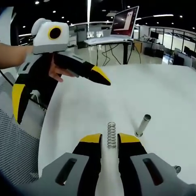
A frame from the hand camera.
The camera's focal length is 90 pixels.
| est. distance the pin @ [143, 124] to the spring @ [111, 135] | 0.064 meters |
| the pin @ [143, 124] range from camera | 0.118 meters |
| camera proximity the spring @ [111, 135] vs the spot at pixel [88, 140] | the spot at pixel [88, 140] |
